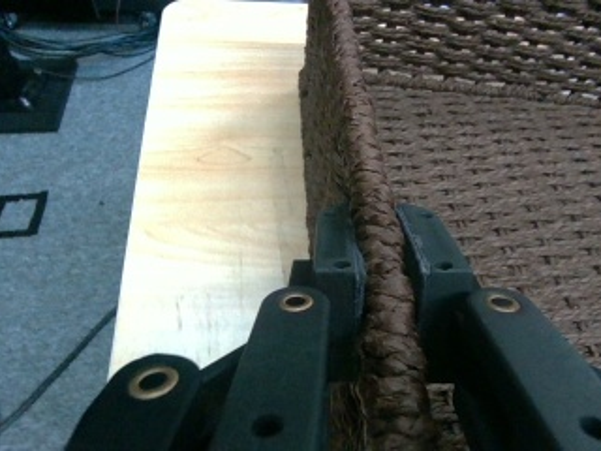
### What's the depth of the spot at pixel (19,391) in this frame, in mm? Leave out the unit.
742

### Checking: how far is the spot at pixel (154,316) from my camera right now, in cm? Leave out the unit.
19

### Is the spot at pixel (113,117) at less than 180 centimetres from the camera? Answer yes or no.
Yes

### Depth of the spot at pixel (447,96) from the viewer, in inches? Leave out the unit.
11

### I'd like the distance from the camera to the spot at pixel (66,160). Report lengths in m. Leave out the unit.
1.06

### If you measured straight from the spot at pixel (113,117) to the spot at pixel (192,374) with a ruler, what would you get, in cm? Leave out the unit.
124

